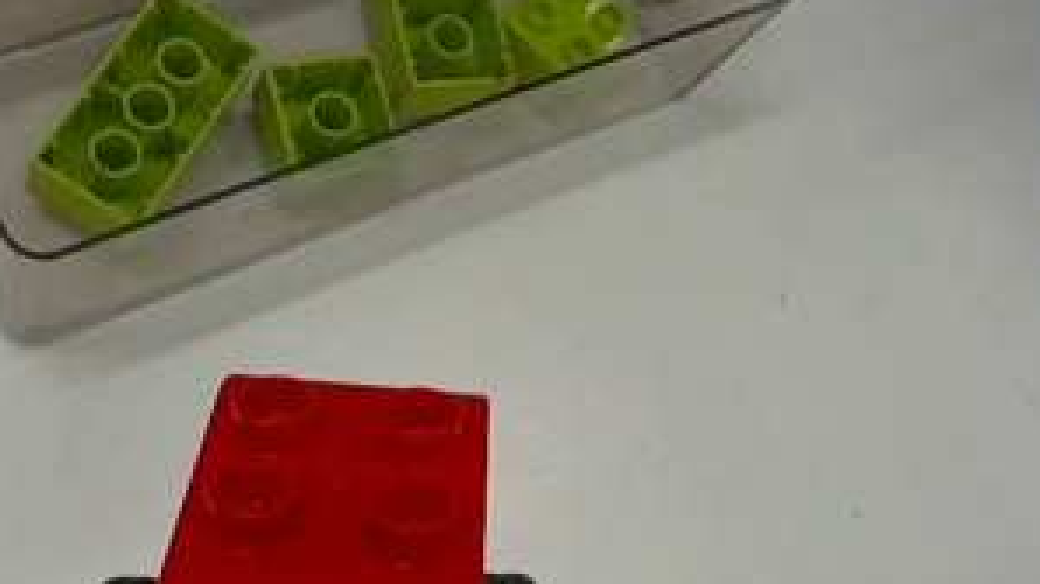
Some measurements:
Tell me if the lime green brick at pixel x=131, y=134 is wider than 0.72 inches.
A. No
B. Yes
B
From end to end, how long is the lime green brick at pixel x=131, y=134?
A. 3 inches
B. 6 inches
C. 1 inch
A
